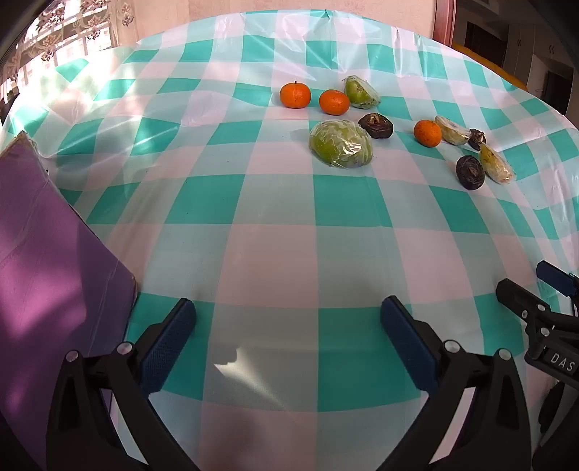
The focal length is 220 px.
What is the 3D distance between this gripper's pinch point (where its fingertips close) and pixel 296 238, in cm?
3.7

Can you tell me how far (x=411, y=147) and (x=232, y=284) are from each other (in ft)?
0.807

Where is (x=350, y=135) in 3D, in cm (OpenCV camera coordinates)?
(5.3, -8.9, 17.4)

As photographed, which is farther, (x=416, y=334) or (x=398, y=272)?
(x=398, y=272)

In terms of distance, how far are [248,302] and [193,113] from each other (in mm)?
261

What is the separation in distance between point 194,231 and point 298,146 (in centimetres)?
13.2

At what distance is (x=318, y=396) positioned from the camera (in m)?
0.088

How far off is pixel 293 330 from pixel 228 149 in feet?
0.606

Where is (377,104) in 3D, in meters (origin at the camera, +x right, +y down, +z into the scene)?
(0.135, -0.204, 0.276)

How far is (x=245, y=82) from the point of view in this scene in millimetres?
290

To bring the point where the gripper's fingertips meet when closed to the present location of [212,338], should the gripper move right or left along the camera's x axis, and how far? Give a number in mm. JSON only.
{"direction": "left", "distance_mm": 41}

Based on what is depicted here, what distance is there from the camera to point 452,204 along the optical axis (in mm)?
167

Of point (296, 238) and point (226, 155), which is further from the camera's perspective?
point (226, 155)

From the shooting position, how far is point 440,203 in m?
0.166

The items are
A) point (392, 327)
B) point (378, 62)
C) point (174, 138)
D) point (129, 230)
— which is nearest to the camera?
point (392, 327)

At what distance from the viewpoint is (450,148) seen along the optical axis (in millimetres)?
236

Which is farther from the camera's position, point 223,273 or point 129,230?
point 129,230

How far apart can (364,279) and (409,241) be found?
49mm

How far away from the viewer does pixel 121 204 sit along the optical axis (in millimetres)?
169

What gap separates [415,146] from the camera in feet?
0.741

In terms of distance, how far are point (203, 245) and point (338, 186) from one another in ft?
0.369

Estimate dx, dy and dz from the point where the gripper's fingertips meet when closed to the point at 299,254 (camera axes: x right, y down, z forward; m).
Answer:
(0.007, -0.025, 0.006)

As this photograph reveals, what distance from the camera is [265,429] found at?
0.077 m

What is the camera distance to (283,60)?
29.2cm

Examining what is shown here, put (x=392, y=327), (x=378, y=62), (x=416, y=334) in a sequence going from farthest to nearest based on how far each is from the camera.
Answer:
(x=378, y=62) > (x=392, y=327) > (x=416, y=334)

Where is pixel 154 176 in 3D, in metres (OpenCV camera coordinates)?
(-0.137, -0.063, 0.192)

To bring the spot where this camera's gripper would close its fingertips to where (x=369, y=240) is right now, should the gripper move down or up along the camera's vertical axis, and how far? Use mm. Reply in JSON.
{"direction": "up", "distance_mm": 33}
